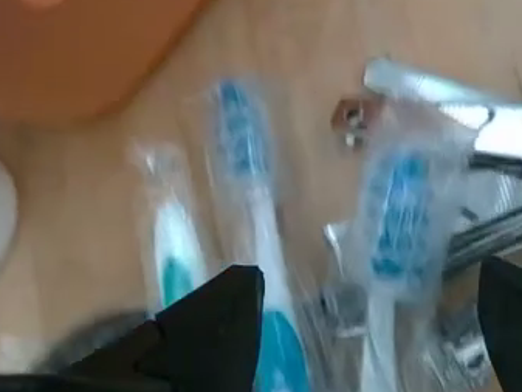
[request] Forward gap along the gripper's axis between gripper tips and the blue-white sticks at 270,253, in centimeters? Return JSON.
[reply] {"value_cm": 3.1}
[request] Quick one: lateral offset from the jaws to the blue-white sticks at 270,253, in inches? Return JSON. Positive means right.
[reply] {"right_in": -1.0}
